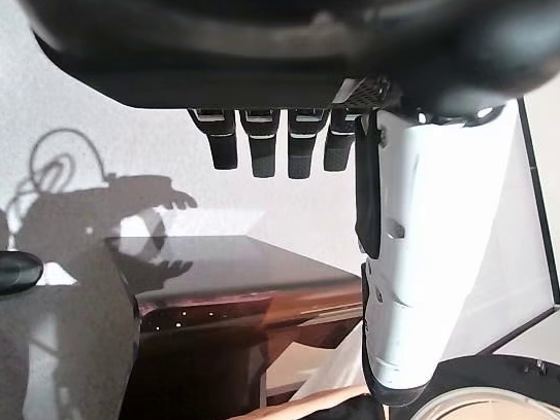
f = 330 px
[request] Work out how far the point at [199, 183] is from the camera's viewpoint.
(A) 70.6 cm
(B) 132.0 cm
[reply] A
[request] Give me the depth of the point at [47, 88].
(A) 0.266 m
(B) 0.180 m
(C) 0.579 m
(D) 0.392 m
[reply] C
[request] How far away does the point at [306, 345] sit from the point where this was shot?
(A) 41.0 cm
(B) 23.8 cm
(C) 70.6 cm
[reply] A
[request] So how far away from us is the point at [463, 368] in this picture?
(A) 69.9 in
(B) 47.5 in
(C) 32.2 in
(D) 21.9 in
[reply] D
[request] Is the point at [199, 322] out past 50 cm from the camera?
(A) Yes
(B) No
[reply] B
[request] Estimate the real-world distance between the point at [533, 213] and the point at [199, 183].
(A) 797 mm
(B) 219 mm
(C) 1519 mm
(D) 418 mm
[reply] C
